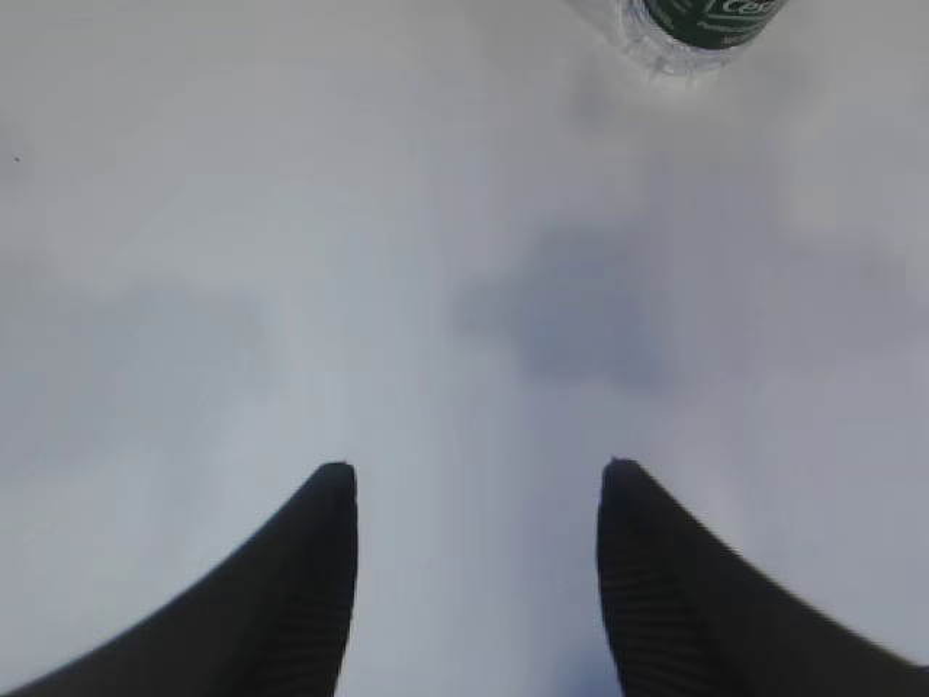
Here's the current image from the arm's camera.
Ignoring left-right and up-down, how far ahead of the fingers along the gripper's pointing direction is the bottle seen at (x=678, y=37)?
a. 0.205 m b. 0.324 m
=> a. 0.205 m
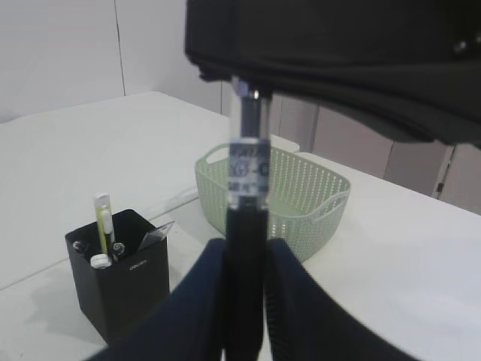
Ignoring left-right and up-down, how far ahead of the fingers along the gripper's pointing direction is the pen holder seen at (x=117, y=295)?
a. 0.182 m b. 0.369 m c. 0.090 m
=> a. 0.182 m
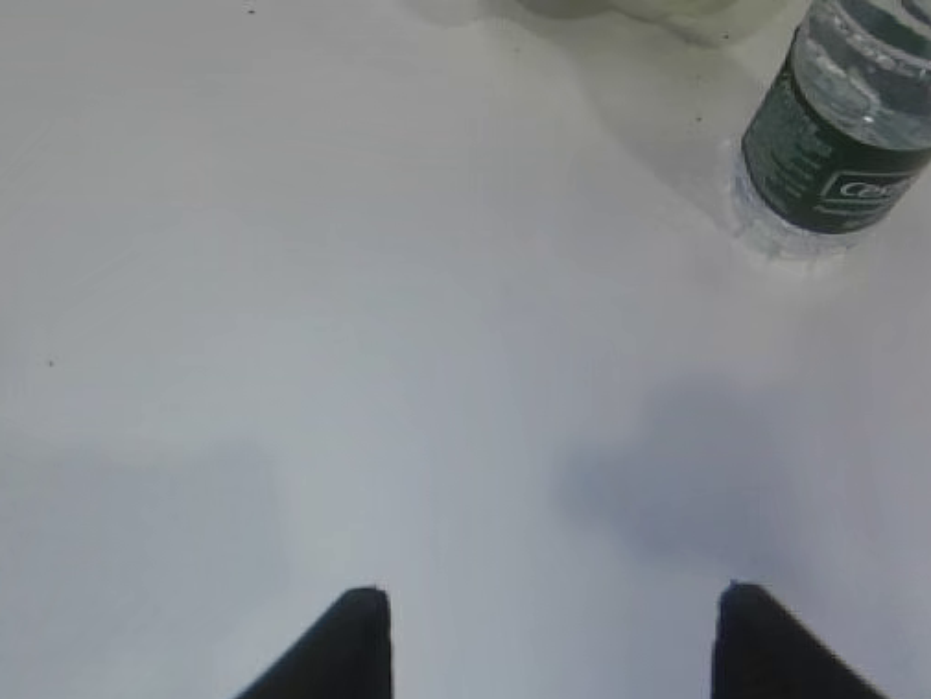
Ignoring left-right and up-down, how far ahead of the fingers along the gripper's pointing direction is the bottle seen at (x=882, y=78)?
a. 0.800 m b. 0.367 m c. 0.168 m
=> c. 0.168 m
